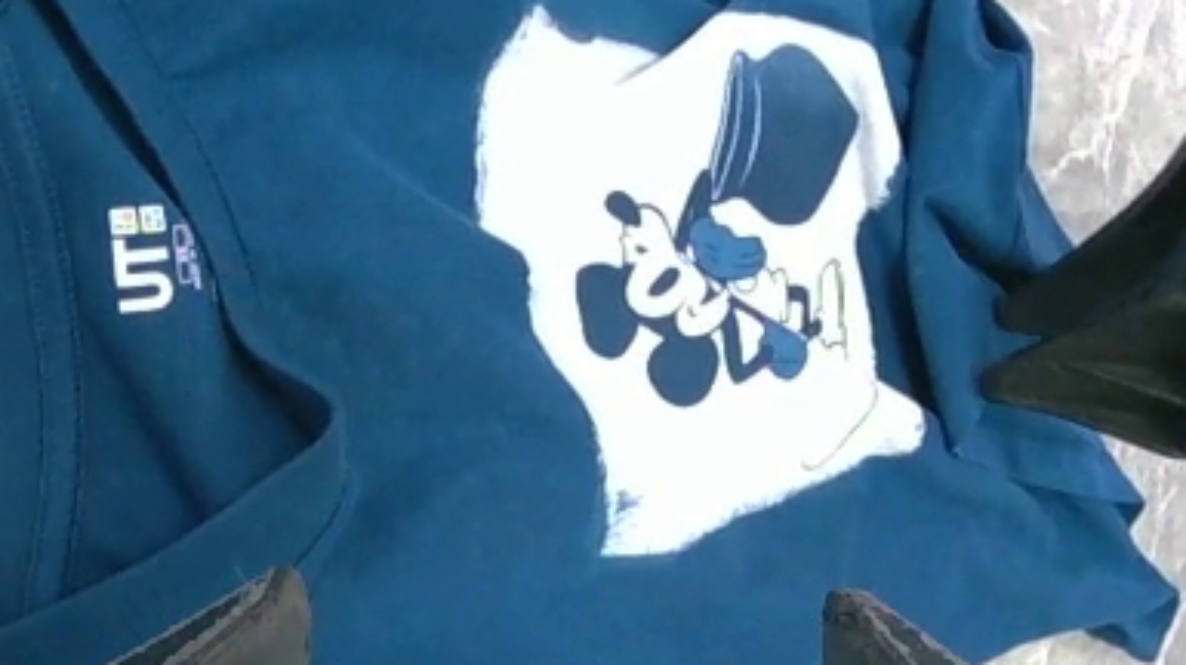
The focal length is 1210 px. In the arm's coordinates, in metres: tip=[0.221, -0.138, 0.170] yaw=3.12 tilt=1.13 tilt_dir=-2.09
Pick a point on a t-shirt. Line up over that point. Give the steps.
T-shirt: pixel (512, 266)
Where the gripper would land: (112, 565)
Error right in the image ≈ 0.109 m
Error up in the image ≈ 0.078 m
Image right, in the arm's axes = (cos(yaw), sin(yaw)) = (cos(3.12), sin(3.12)) = (-1.000, 0.022)
Image up, in the arm's axes = (-sin(yaw), cos(yaw)) = (-0.022, -1.000)
Move = error right * image right + error up * image up = 0.109 * (-1.000, 0.022) + 0.078 * (-0.022, -1.000) = (-0.111, -0.076) m
Target = tip + move = (0.221, -0.138) + (-0.111, -0.076) = (0.110, -0.214) m
Length of the move = sqrt((-0.111)^2 + (-0.076)^2) = 0.135 m
Lined up before the move (within 0.02 m)? 0.135 >= 0.02, so no
